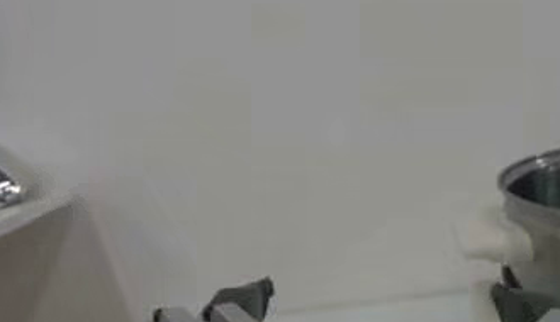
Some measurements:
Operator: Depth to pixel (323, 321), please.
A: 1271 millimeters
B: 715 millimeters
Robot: B
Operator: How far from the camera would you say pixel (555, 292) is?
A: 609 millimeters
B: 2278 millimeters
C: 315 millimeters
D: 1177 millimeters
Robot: C
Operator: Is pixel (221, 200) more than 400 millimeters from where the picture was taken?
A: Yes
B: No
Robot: A
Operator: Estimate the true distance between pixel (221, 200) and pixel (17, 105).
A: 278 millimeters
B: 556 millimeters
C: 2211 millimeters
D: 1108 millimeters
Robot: A
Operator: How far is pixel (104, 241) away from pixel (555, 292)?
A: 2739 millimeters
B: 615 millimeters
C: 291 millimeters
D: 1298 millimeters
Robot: B
